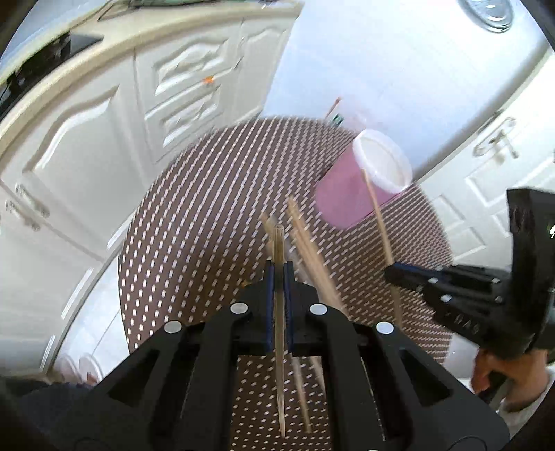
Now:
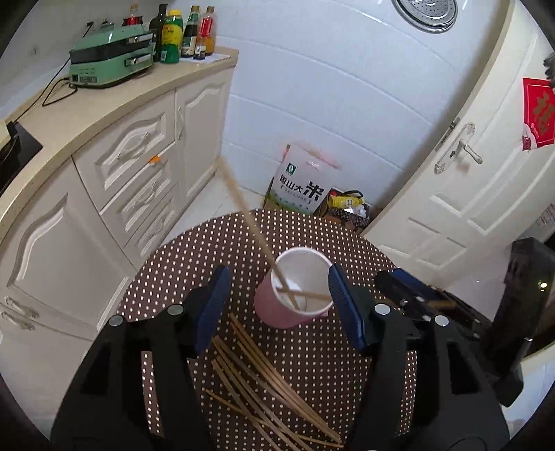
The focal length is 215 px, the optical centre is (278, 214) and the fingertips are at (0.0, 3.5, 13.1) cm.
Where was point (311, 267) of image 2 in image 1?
[385, 165]
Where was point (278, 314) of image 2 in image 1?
[341, 194]
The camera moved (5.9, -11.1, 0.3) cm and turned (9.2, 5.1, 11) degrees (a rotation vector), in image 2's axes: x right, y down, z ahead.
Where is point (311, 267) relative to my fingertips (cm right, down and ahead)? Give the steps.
Match in image 1: (385, 165)
Lens distortion: too large to triangulate
Estimated depth: about 25.2 cm
Right of the camera: about 4.0 cm
Down from the camera: about 6.4 cm
Offset = (right, down, depth) - fingertips = (4.0, 6.4, 25.2) - (0.0, 3.5, 13.1) = (4.0, 2.9, 12.1) cm
Would the fingertips close on that exact spot? no
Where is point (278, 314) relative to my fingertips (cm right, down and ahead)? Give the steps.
Match in image 1: (341, 194)
Lens distortion: too large to triangulate
Estimated depth: about 22.8 cm
Right of the camera: about 0.0 cm
Down from the camera: about 11.5 cm
Offset = (right, down, depth) - fingertips = (0.0, 11.5, 22.8) - (0.0, 3.5, 13.1) = (0.0, 8.0, 9.7) cm
Would the fingertips close on that exact spot? no
